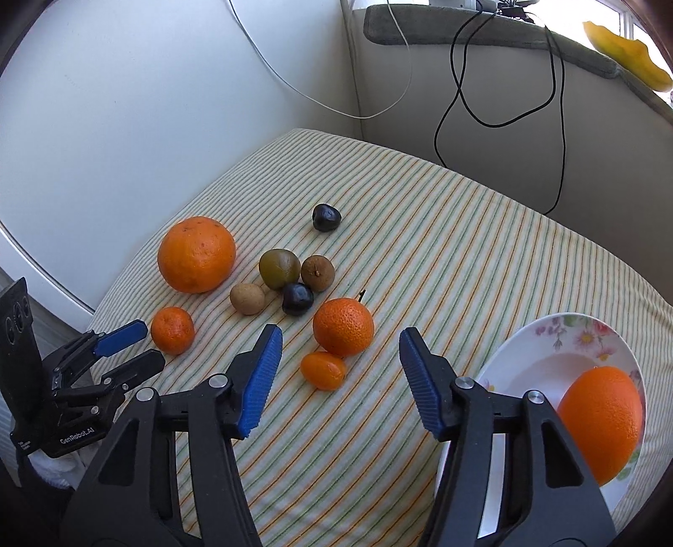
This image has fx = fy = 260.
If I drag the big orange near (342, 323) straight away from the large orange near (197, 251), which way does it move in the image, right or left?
right
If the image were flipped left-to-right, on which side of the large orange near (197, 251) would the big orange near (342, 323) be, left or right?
left
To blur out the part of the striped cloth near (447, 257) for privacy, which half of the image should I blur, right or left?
right
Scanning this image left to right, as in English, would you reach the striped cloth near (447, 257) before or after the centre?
after
